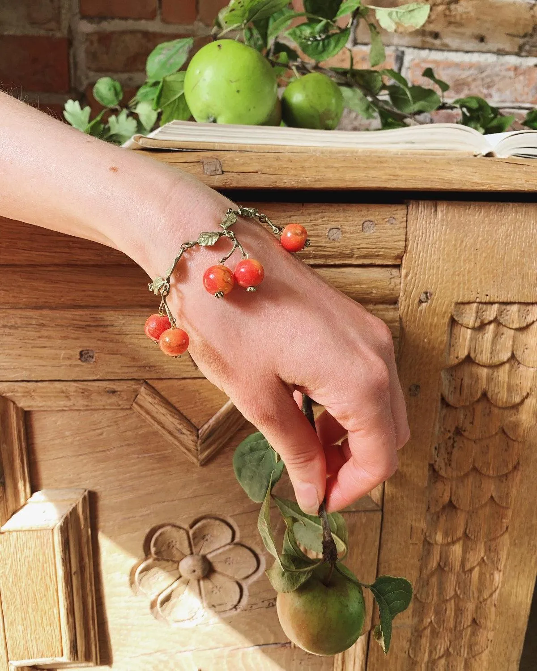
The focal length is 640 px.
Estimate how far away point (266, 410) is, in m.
0.409
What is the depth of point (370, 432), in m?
0.418
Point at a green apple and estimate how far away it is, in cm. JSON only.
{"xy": [230, 84], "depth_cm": 52.8}
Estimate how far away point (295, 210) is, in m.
0.479
